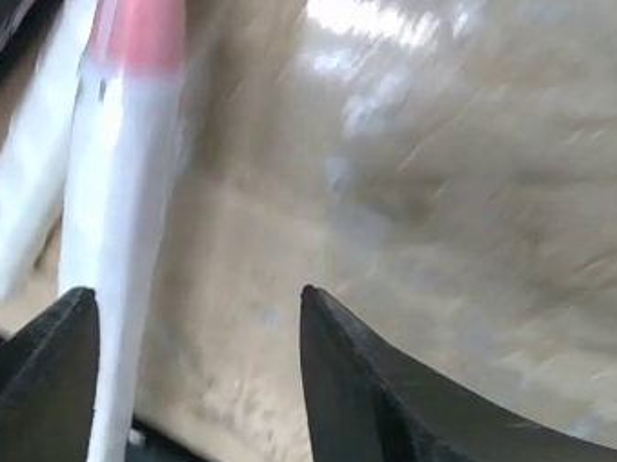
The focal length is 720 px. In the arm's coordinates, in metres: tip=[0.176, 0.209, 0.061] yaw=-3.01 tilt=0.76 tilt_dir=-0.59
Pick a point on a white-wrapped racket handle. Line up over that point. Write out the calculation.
White-wrapped racket handle: pixel (121, 180)
Going straight down, the gripper lands at: (313, 220)
Error right in the image ≈ -0.029 m
Error up in the image ≈ 0.018 m
Image right, in the arm's axes = (cos(yaw), sin(yaw)) = (cos(-3.01), sin(-3.01)) = (-0.991, -0.131)
Image up, in the arm's axes = (-sin(yaw), cos(yaw)) = (0.131, -0.991)
Move = error right · image right + error up · image up = -0.029 · (-0.991, -0.131) + 0.018 · (0.131, -0.991) = (0.031, -0.014) m
Goal = tip + move = (0.176, 0.209) + (0.031, -0.014) = (0.207, 0.195) m
Length of the move = √(0.031² + (-0.014)²) = 0.034 m
Lined up before moving (within 0.02 m)? 0.034 ≥ 0.02, so no
